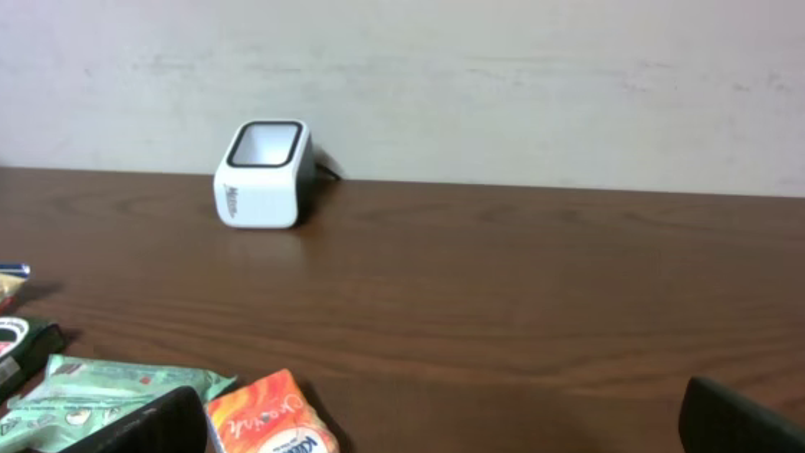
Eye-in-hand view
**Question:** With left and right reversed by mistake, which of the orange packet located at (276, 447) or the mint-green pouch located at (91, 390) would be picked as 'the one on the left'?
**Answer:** The orange packet

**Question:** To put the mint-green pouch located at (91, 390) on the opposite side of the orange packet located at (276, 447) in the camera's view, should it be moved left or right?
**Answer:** Right

